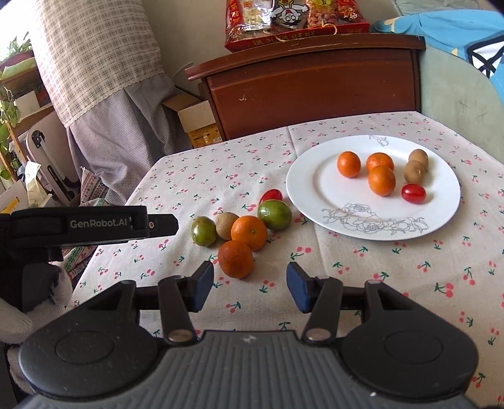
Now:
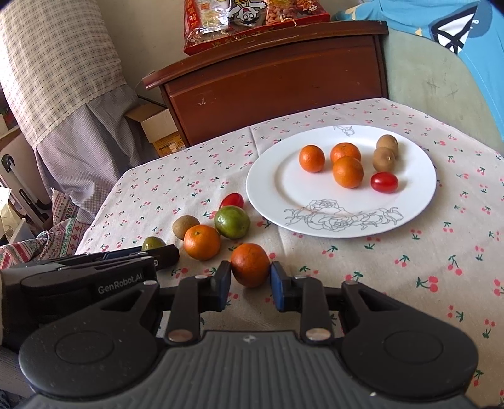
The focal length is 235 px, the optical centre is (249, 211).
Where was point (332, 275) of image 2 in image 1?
[362, 273]
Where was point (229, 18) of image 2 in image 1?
[271, 18]
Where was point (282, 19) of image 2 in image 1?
[323, 24]
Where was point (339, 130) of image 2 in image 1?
[374, 139]
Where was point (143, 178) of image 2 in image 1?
[179, 166]
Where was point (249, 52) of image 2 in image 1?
[292, 54]
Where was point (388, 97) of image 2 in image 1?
[421, 111]
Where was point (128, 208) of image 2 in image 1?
[163, 193]
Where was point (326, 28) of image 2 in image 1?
[367, 38]
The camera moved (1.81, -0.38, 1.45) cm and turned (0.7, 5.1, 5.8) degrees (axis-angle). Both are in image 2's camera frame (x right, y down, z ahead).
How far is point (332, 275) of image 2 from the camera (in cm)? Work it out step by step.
In image 1: (362, 273)
Lens distortion: too large to triangulate
Depth by eye ≈ 15.3 cm
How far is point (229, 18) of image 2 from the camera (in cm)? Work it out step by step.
In image 1: (271, 18)
Lens distortion: too large to triangulate
Depth by eye ≈ 44.1 cm
